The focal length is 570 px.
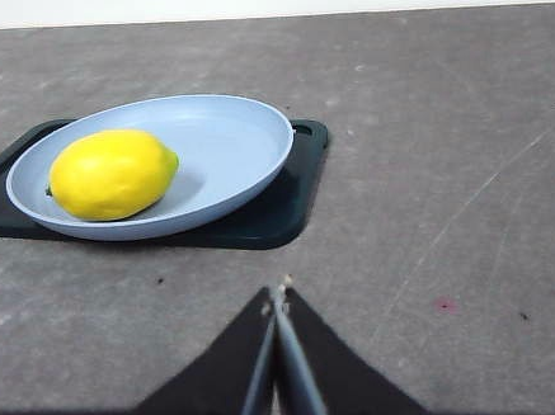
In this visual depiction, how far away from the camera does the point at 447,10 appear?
0.713 m

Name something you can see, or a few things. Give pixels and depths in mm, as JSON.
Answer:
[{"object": "flat black tray", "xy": [285, 206], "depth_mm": 379}, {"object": "grey table", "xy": [494, 220], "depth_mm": 354}, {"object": "plate", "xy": [229, 141], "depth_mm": 450}]

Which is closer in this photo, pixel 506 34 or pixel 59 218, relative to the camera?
pixel 59 218

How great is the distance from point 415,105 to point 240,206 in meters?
0.205

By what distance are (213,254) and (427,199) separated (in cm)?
14.5

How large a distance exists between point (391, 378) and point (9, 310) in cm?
21.6

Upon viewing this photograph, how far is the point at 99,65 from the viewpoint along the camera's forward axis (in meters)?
0.670

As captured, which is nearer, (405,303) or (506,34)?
(405,303)

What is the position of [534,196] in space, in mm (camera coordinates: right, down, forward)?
(165, -7, 370)

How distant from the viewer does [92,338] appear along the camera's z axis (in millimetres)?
305

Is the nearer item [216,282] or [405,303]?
[405,303]

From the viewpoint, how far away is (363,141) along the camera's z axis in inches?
17.91

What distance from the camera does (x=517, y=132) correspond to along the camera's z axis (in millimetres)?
440

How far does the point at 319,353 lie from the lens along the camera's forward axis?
0.097m

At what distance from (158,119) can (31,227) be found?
0.482 ft

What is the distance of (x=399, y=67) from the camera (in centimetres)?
57.5

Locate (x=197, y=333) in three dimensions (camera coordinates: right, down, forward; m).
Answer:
(-0.042, 0.066, 0.301)

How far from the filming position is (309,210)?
38.5 centimetres
